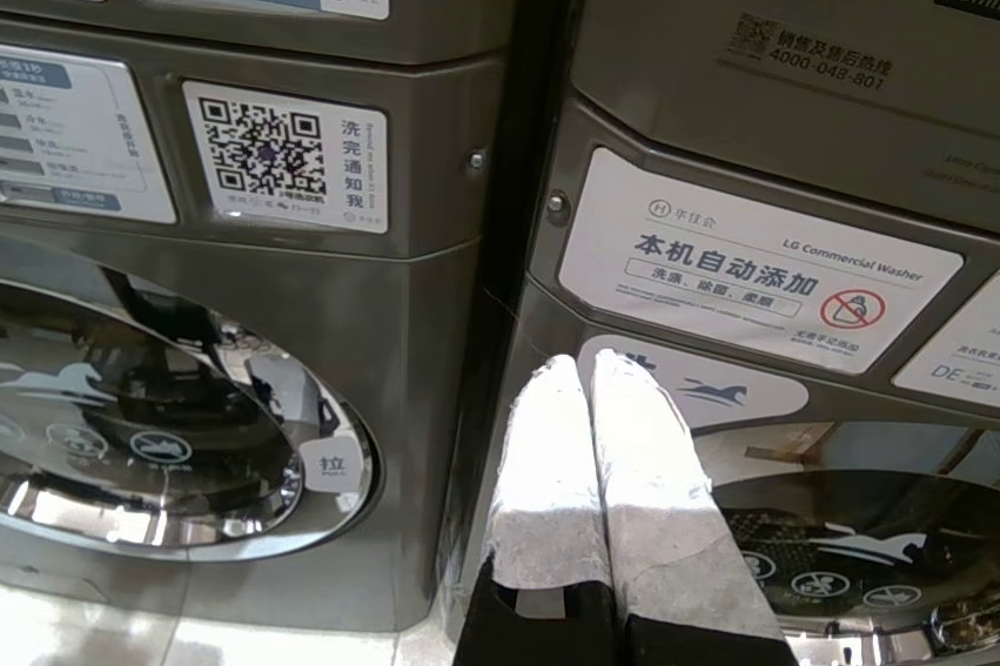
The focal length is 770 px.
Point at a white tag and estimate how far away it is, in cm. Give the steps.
Location: (805, 288)
Opposite edges: (574, 220), (910, 320)
Apparent span = √((910 − 574)² + (320 − 220)²) = 351 px
Real span ≈ 18.9 cm
Distance = focal length × real span ÷ apparent span = 770 × 18.9 ÷ 351 = 41.5 cm
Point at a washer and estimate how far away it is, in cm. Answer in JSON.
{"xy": [126, 233], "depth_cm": 44.6}
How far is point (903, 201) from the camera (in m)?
0.350
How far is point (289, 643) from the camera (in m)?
1.146
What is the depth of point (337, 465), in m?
0.695
